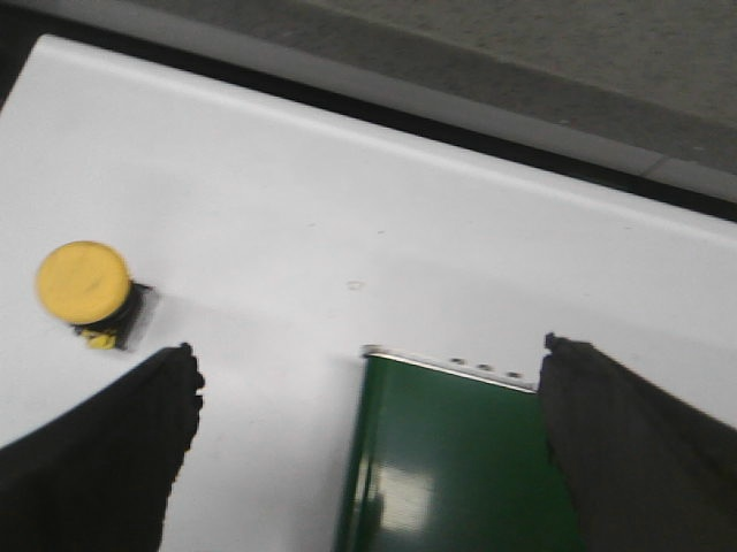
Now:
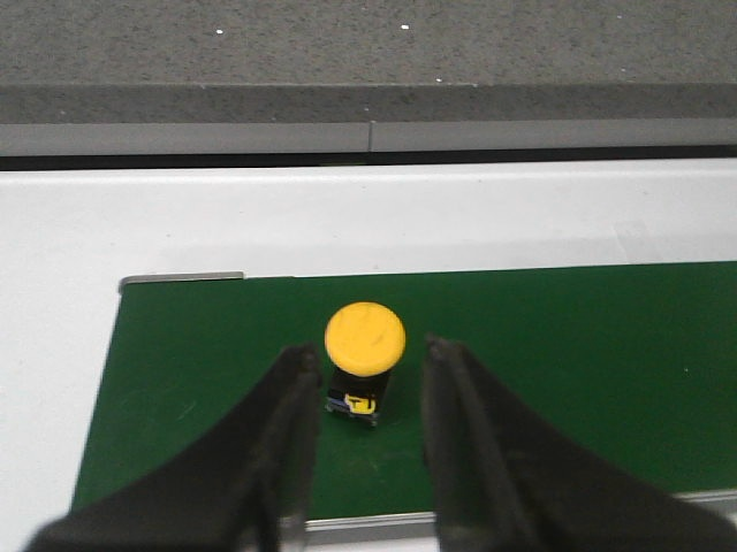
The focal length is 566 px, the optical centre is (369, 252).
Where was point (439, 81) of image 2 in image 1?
out of view
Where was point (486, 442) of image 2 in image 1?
on the gripper
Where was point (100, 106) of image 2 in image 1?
[345, 42]
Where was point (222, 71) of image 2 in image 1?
[531, 43]
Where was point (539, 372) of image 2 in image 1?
out of view
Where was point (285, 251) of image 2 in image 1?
[514, 298]
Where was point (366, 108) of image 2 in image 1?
[699, 147]
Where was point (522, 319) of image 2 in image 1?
out of view
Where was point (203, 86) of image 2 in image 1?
[502, 62]
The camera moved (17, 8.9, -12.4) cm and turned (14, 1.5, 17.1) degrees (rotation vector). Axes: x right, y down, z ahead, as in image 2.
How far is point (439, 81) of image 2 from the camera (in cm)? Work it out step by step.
In image 1: out of view, so can't triangulate
Depth by eye ≈ 46.2 cm
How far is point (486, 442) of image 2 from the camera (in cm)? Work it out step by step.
In image 1: it moves with the camera, so can't triangulate
Depth by eye ≈ 7.4 cm
